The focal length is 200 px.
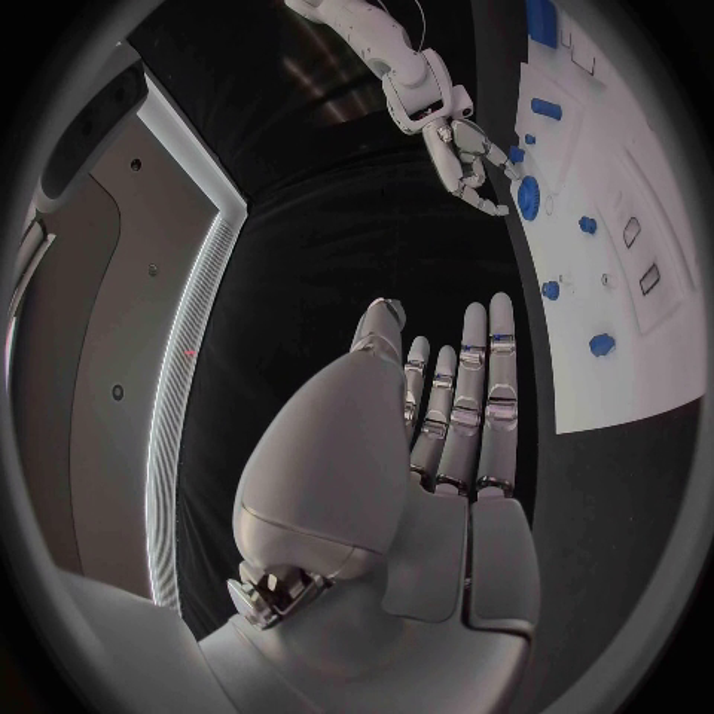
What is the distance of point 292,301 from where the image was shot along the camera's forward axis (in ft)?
2.819

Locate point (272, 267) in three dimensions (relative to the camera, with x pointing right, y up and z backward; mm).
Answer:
(-468, 392, -995)

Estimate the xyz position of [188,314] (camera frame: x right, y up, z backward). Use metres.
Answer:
(-1.110, 0.226, -1.029)

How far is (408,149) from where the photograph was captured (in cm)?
90.1

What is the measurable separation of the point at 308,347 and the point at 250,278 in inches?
24.90

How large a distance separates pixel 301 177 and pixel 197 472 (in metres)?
1.629

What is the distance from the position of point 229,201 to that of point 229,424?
143.9cm

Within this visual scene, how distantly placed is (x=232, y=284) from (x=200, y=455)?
0.844m

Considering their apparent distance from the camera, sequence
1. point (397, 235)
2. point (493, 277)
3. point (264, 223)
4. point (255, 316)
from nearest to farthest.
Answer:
1. point (493, 277)
2. point (397, 235)
3. point (255, 316)
4. point (264, 223)

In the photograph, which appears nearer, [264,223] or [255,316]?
[255,316]

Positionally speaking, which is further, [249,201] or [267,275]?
[249,201]

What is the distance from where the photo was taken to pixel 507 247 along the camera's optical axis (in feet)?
1.854

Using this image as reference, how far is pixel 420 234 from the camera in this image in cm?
71.1

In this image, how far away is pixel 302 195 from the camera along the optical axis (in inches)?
43.81

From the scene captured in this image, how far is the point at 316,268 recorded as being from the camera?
859 mm

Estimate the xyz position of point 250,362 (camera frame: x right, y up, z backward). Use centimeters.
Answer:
(-50.4, -1.4, -86.1)

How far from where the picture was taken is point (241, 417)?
0.796m

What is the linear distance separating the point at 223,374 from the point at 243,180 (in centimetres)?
131.6

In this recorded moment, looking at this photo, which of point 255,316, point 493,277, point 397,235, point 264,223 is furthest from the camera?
point 264,223

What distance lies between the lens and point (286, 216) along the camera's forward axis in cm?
110.5

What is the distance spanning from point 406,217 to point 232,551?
4.508ft

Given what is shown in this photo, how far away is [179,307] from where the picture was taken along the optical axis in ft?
3.266

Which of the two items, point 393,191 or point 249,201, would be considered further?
point 249,201
